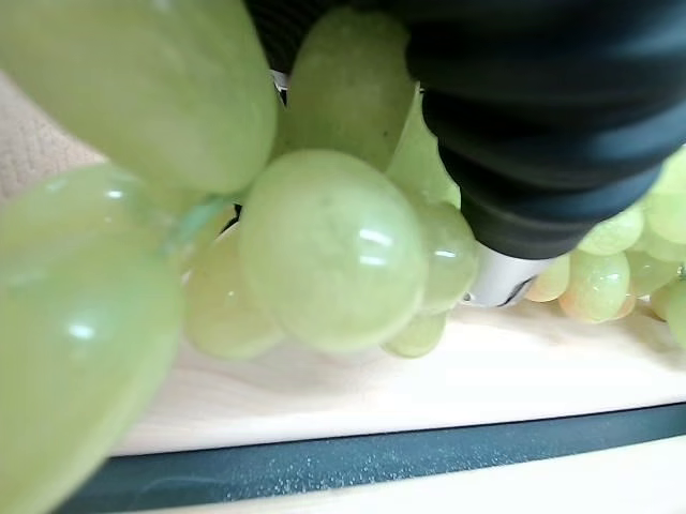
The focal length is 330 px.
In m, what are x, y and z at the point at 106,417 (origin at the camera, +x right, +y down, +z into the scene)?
(-0.049, 0.029, 0.068)

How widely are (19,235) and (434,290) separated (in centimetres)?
8.4

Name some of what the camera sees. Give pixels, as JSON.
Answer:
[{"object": "green grapes", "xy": [333, 246]}]

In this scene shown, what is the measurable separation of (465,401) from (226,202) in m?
0.089

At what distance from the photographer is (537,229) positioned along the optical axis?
2.71 inches

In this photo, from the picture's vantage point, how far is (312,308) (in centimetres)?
6.3

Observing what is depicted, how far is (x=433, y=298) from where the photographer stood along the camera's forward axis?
3.04 inches

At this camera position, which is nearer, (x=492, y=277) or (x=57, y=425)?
(x=57, y=425)

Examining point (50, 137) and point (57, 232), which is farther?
point (50, 137)

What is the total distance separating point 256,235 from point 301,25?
0.043 m

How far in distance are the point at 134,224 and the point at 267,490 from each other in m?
0.068

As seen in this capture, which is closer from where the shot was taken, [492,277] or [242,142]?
[242,142]

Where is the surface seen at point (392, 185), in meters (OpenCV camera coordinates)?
(0.009, -0.019, 0.071)

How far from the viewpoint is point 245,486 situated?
0.262 feet

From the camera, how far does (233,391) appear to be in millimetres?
90

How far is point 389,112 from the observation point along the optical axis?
0.229 feet

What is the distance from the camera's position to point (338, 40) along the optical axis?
6.3cm

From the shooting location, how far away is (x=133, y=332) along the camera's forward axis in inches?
2.67
